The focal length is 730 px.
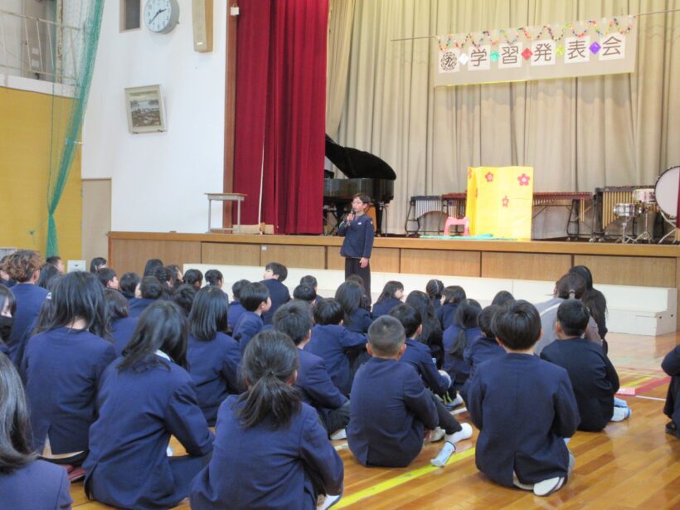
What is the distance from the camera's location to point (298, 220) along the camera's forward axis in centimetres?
1071

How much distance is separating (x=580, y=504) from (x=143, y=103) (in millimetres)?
9755

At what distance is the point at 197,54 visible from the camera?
10.7 m

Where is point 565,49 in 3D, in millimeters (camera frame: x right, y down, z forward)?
(3327, -3028, 10734)

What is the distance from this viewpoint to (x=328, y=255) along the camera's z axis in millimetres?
9219

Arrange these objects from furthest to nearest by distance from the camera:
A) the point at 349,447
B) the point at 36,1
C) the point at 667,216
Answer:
1. the point at 36,1
2. the point at 667,216
3. the point at 349,447

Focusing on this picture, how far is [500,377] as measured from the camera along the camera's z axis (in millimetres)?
2859

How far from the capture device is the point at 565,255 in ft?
26.0

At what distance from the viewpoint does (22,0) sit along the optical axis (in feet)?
36.9

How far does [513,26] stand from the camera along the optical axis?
38.5ft

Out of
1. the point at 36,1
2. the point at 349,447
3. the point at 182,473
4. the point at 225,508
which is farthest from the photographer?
the point at 36,1

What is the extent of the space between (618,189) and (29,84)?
8564 millimetres

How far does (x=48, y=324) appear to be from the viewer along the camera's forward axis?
281cm

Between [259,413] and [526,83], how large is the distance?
10.8 m

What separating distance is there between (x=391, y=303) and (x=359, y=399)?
1.66 metres

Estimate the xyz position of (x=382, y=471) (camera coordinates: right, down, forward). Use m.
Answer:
(0.18, 0.93, 3.15)

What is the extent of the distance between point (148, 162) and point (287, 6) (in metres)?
3.13

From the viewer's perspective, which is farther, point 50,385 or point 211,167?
point 211,167

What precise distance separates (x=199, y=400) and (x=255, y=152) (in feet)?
24.0

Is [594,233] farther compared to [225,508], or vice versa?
[594,233]

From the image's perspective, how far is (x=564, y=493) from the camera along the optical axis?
2.86m

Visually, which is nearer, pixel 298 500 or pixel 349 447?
pixel 298 500

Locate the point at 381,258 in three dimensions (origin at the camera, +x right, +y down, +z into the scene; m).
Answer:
(0.52, 0.04, 9.00)
